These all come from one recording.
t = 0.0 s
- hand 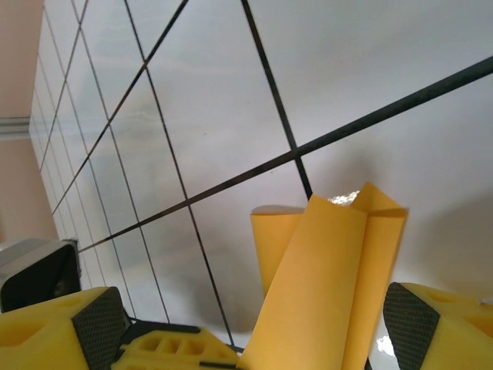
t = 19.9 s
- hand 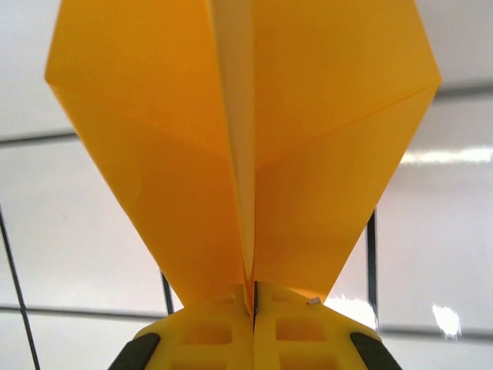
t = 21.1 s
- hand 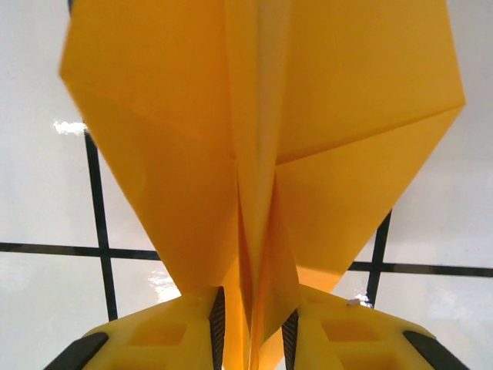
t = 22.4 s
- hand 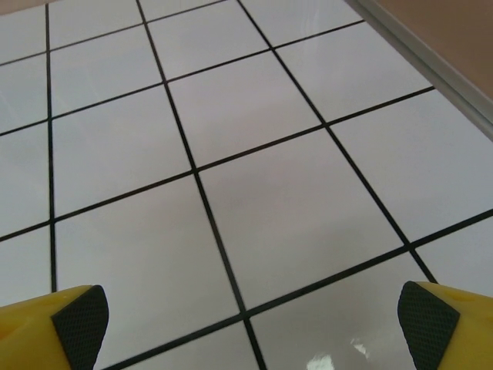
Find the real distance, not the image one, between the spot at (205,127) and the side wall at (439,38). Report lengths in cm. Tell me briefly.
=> I get 22.0 cm.
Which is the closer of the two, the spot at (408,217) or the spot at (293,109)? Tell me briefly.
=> The closer one is the spot at (408,217).
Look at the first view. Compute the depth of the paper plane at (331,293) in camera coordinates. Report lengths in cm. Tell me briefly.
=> It's 11.3 cm away.
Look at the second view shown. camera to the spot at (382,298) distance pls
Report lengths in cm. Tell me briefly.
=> I'd say 13.2 cm.
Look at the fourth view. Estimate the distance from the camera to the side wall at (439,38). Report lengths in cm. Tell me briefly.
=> Estimated at 26.4 cm.
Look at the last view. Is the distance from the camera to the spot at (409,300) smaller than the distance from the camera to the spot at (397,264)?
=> yes
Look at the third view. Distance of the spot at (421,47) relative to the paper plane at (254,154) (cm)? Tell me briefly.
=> Just about 5.3 cm.
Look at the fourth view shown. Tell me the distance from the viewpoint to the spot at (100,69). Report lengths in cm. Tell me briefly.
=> Around 28.0 cm.
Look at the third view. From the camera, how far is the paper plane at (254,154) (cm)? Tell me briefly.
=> Estimated at 8.0 cm.
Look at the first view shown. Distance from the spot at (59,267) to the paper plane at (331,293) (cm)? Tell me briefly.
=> Estimated: 12.4 cm.
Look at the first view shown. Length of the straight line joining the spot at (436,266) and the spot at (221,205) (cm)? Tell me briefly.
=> Close to 11.0 cm.
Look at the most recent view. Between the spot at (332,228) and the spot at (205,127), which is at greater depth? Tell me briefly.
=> The spot at (205,127) is deeper.
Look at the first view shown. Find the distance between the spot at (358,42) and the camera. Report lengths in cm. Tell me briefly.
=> 9.8 cm.
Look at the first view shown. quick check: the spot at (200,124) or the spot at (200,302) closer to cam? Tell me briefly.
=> The spot at (200,124) is closest.
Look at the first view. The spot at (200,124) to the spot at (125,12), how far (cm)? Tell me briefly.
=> Around 11.4 cm.
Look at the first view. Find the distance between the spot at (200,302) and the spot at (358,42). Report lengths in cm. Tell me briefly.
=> Close to 19.1 cm.
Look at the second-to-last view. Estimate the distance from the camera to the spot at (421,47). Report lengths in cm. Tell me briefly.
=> That's 8.0 cm.
